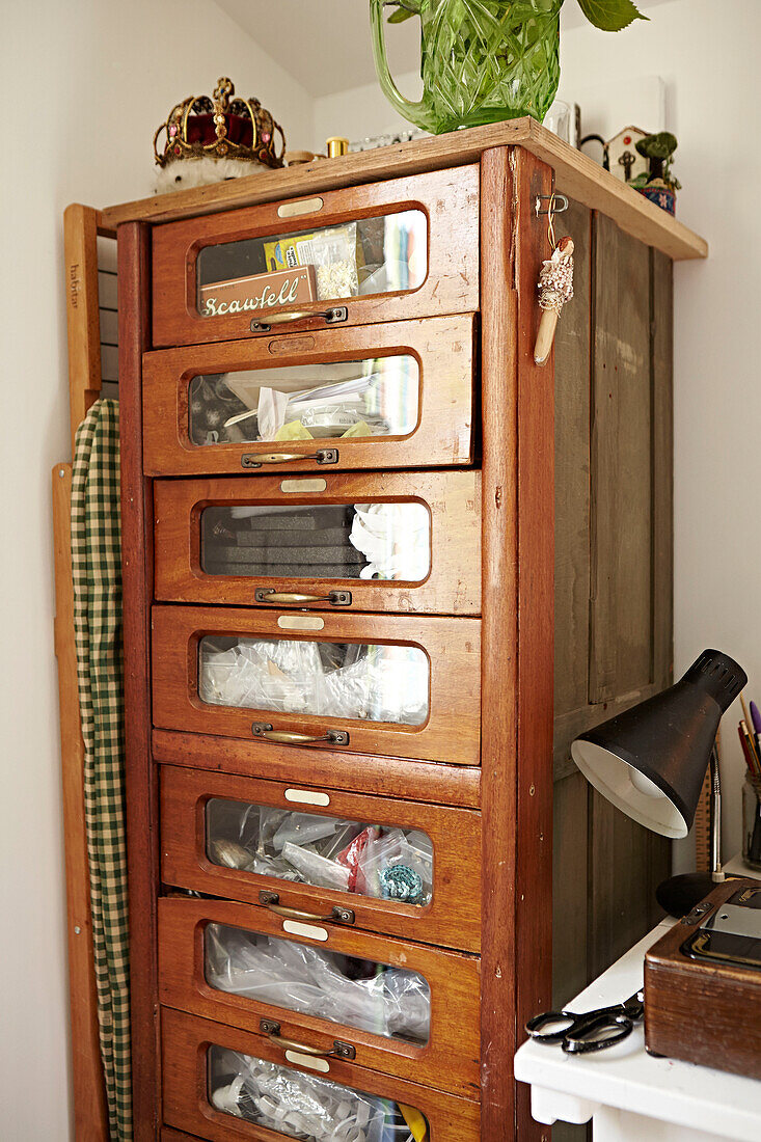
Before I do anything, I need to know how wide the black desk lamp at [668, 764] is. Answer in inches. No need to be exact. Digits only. 7
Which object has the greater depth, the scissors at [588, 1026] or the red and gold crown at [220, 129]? red and gold crown
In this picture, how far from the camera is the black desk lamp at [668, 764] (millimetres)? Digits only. 1686
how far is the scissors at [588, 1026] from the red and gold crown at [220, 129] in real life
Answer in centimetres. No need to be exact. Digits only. 122
